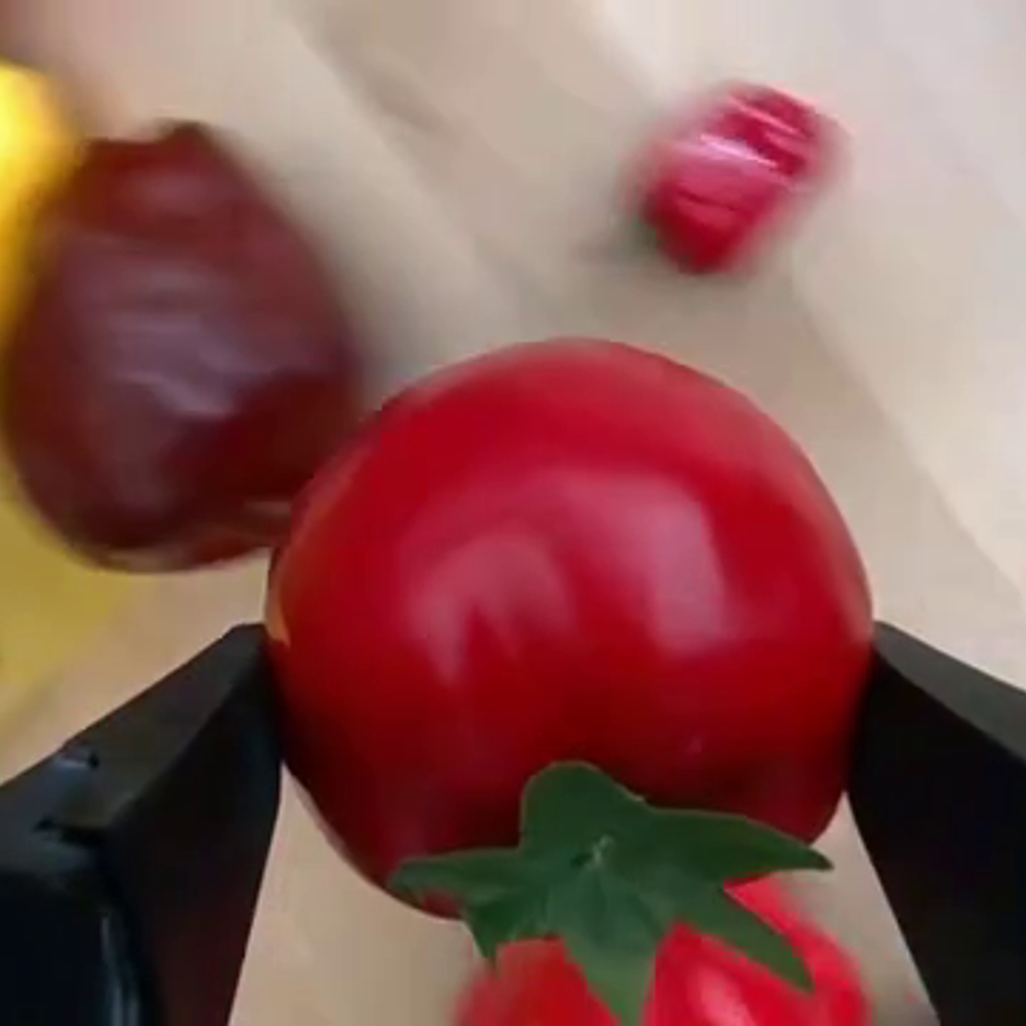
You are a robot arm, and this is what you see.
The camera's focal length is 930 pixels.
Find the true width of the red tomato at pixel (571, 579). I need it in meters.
Approximately 0.043 m.
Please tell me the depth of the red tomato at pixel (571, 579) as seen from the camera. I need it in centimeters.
8.4 cm or so.
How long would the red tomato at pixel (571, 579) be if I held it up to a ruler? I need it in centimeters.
Around 6.1 cm, longest side.
